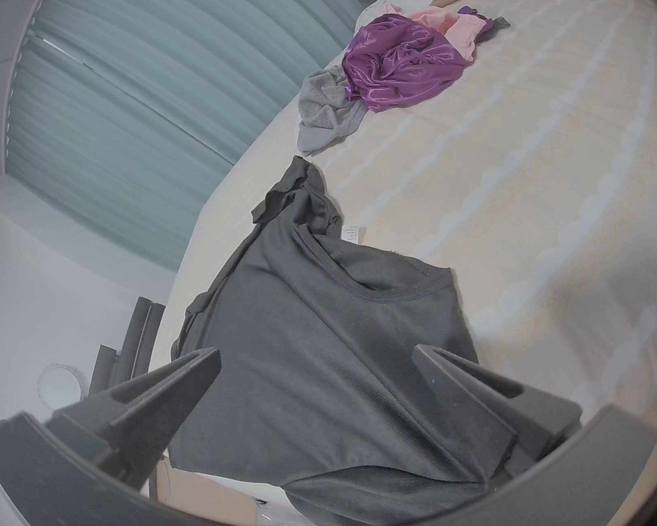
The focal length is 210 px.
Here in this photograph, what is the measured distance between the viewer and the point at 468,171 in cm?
16.3

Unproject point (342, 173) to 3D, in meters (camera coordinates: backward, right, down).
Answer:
(-0.295, 0.022, -0.131)

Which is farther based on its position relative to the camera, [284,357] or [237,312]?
[237,312]

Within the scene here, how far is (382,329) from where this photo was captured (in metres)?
0.161

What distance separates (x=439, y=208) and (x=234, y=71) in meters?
1.632

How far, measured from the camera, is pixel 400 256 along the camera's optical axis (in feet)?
0.590

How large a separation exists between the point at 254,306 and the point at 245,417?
15.0cm

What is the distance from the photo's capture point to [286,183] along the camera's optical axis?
0.344 meters

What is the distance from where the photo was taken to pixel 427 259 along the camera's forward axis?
0.546ft

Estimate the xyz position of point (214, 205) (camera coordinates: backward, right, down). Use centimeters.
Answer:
(-104.0, -62.7, -31.0)

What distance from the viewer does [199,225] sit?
109.8 centimetres

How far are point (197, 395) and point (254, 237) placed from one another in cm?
35.9

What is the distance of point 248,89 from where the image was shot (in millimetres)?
1114

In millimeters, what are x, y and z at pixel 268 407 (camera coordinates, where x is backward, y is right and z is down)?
(-199, -61, 155)

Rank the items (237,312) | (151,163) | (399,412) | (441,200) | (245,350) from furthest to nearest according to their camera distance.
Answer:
(151,163), (237,312), (245,350), (441,200), (399,412)

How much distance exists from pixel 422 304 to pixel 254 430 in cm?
22.2

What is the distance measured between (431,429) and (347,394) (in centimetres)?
6.9

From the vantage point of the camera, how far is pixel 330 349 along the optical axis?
18.5cm

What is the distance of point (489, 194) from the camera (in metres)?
0.144

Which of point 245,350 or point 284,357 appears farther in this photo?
point 245,350

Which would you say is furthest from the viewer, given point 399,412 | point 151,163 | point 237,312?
point 151,163

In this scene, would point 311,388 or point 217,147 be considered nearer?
point 311,388

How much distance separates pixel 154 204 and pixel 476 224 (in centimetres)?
234.9
